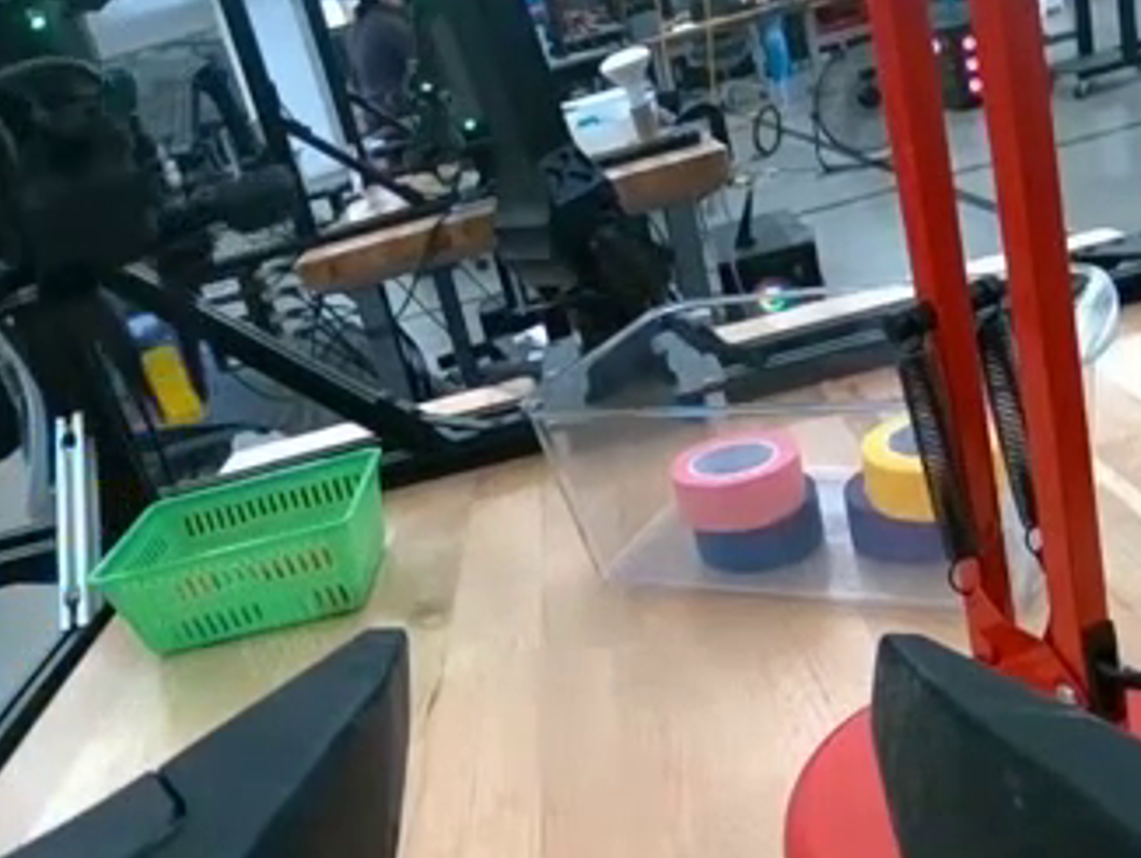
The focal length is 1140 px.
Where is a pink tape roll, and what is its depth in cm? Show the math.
Location: (740, 478)
Edges: (678, 497), (800, 466)
Size in the image = √((800 - 678)² + (497 - 466)²) = 126 px
Physical size ≈ 5.5 cm
Depth = focal length · physical size / size in the image = 1140 · 5.5 / 126 = 49.8 cm
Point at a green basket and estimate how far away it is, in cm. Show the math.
Location: (250, 558)
Edges: (101, 591), (384, 523)
Size in the image = √((384 - 101)² + (591 - 523)²) = 291 px
Physical size ≈ 15.4 cm
Depth = focal length · physical size / size in the image = 1140 · 15.4 / 291 = 60.3 cm
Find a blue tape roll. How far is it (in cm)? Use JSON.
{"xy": [771, 548], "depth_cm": 49.5}
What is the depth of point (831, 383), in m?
0.749
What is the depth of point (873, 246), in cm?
337.3
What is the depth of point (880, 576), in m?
0.481
